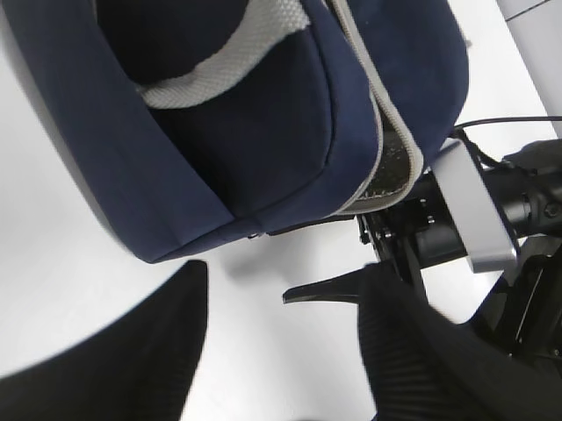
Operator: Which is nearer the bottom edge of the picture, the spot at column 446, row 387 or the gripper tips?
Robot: The spot at column 446, row 387 is nearer the bottom of the picture than the gripper tips.
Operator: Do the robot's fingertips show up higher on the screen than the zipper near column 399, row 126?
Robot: No.
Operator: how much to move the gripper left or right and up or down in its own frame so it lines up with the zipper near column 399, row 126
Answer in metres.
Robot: Move 0.060 metres right and 0.024 metres up.
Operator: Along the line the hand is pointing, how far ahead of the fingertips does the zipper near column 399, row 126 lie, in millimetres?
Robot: 127 millimetres more.
